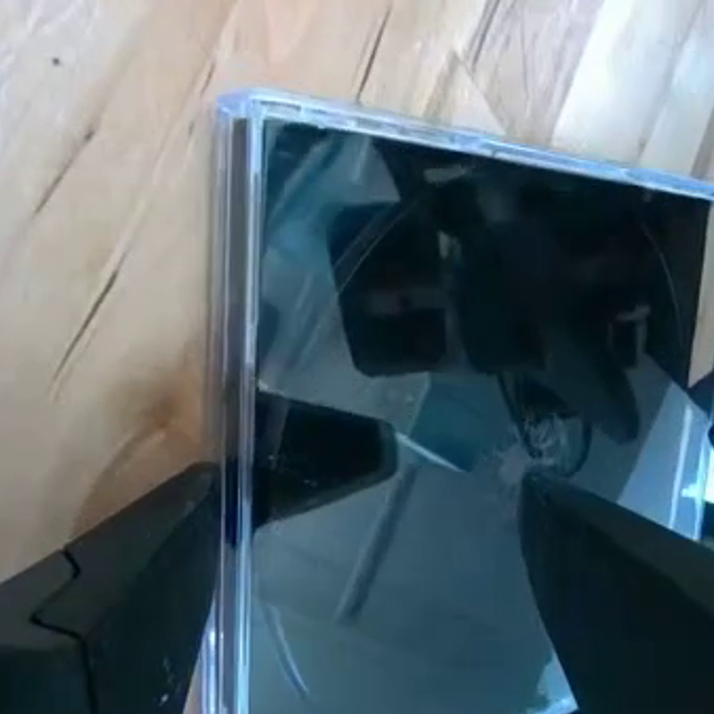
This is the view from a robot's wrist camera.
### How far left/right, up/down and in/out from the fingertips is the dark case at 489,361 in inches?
right: 1.0 inches, up: 0.4 inches, forward: 1.7 inches

